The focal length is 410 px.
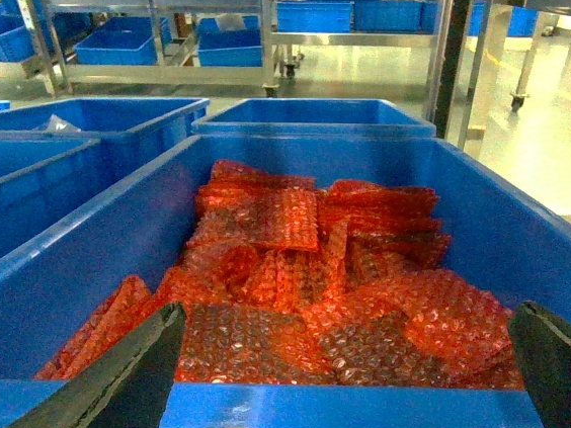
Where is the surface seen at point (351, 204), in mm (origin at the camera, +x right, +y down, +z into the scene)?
(79, -11, 480)

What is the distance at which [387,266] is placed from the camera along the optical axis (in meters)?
0.413

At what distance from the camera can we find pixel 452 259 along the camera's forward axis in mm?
442

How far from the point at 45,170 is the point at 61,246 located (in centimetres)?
24.3

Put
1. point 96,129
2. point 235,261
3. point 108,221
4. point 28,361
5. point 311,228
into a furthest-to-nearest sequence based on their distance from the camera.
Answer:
1. point 96,129
2. point 311,228
3. point 235,261
4. point 108,221
5. point 28,361

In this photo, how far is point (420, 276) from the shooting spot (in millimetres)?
323

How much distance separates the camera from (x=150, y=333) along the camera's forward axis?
0.086 m

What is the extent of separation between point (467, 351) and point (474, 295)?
54mm

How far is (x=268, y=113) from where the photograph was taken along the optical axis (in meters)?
0.999

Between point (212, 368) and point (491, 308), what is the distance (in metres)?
0.193

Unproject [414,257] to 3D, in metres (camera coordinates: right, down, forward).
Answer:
(0.148, 0.050, 0.458)

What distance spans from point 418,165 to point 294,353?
38.5 centimetres

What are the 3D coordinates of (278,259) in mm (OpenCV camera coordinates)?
(-6, 44, 389)

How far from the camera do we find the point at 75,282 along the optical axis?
0.267 meters

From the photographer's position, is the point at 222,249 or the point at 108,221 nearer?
the point at 108,221

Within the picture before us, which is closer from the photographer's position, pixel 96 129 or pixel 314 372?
pixel 314 372

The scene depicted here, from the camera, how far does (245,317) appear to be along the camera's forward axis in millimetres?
281

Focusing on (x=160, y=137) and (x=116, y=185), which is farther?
(x=160, y=137)

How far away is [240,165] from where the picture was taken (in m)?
0.536

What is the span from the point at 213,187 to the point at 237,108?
15.37 inches

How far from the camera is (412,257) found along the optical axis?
458 millimetres

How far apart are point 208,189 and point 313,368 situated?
1.032ft

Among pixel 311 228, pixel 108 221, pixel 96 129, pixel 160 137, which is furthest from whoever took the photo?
pixel 96 129
